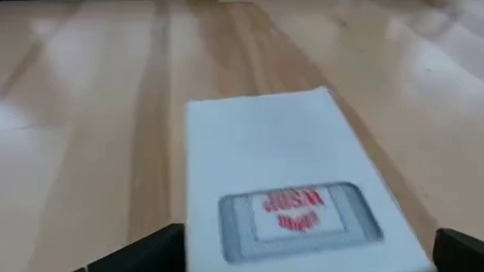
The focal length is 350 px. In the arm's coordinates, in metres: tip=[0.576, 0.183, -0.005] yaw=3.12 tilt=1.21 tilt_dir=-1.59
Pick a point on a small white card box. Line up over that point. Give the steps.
Small white card box: at (295, 254)
Spot straight below the gripper: (312, 241)
Offset right in the picture ≈ -0.006 m
Offset up in the picture ≈ -0.016 m
Picture right, in the arm's axes = (cos(yaw), sin(yaw)) = (cos(3.12), sin(3.12)) = (-1.000, 0.022)
Picture up, in the arm's axes = (-sin(yaw), cos(yaw)) = (-0.022, -1.000)
Move = offset right * picture right + offset up * picture up = -0.006 * (-1.000, 0.022) + (-0.016) * (-0.022, -1.000) = (0.006, 0.016) m
New position = tip + move = (0.576, 0.183) + (0.006, 0.016) = (0.582, 0.199) m
Distance to move = sqrt(0.006^2 + 0.016^2) = 0.017 m
Lined up already (within 0.02 m)? 0.017 < 0.02, so yes
